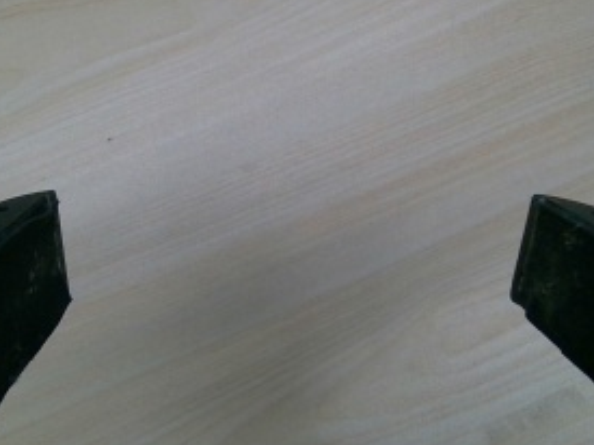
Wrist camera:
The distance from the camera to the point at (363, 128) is nineteen centimetres.
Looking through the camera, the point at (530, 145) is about twenty centimetres away.
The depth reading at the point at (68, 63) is nineteen centimetres.
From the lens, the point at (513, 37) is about twenty-one centimetres away.
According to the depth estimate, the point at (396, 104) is twenty centimetres from the camera.
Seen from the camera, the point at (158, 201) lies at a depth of eighteen centimetres.
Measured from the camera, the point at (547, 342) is eighteen centimetres away.
